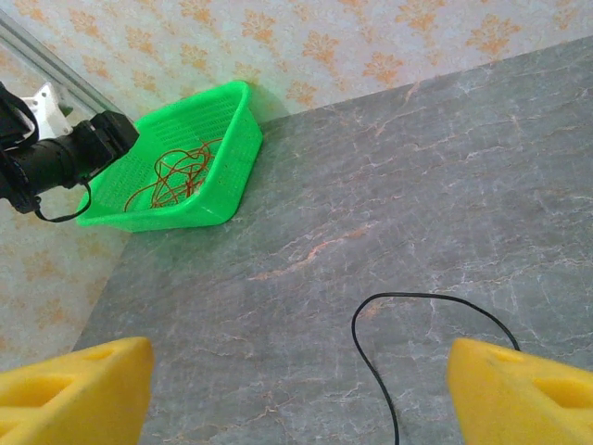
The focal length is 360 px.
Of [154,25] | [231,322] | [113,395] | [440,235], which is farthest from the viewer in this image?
[154,25]

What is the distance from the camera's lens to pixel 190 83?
0.66m

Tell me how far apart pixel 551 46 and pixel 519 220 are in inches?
9.63

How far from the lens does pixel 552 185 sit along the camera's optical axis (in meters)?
0.34

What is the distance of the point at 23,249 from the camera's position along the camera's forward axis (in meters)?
0.64

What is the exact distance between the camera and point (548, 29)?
1.374 ft

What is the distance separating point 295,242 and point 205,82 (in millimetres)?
357

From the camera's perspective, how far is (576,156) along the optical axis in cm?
34.8

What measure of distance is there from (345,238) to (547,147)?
0.765 feet

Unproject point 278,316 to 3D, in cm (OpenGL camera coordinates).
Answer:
(-2.6, -11.6, -43.5)

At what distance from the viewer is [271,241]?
0.51 meters

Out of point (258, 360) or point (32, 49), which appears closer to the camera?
point (258, 360)

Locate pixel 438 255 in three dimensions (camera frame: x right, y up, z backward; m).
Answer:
(0.142, -0.037, -0.369)

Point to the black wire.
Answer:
(417, 295)

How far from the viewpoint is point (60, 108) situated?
0.48 metres

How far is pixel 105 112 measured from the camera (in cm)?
49.7

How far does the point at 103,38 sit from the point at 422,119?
1.795 ft

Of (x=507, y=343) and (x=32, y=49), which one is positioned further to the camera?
(x=32, y=49)
